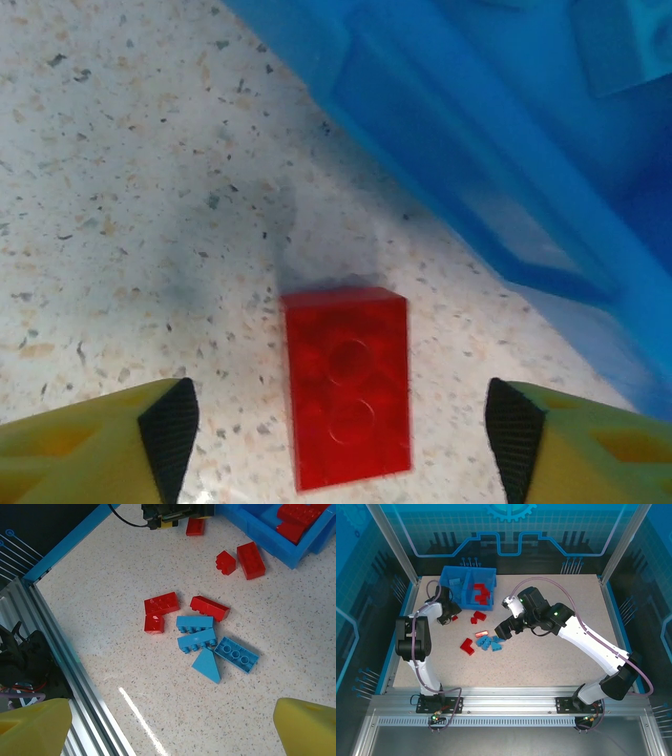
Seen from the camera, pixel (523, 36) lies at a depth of 130 mm.
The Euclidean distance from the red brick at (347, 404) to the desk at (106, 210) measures 82 mm.
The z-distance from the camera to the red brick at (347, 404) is 105 mm.
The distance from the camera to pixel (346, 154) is 123 mm.
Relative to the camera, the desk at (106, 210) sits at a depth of 109 mm.
